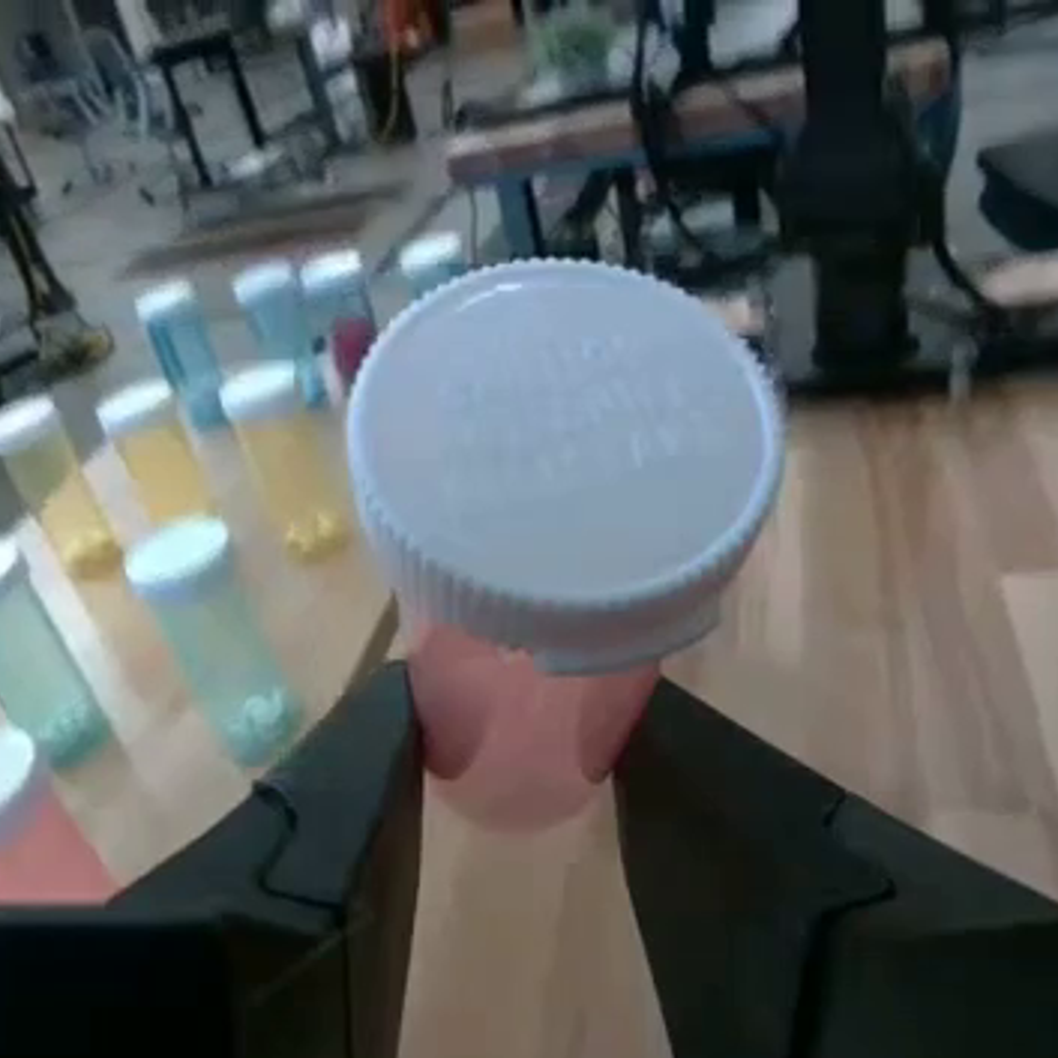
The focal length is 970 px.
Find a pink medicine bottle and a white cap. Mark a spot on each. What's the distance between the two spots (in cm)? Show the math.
Pink medicine bottle: at (534, 705), depth ≈ 7.7 cm
White cap: at (564, 460), depth ≈ 5.7 cm
Offset in the image plane ≈ 1.8 cm
Depth offset = 7.7 - 5.7 = 2.0 cm
Distance = √(offset in the image plane² + depth offset²) = √(1.8² + 2.0²) = 2.7 cm
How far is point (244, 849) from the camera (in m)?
0.065
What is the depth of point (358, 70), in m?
5.649
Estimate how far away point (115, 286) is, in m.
4.532
